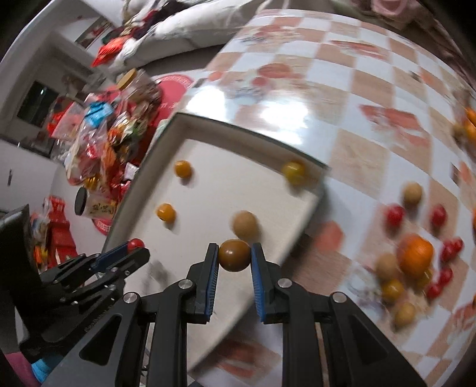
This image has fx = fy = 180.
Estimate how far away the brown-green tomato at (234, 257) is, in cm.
11.5
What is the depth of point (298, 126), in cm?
18.9
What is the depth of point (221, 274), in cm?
18.0
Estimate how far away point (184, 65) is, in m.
1.22
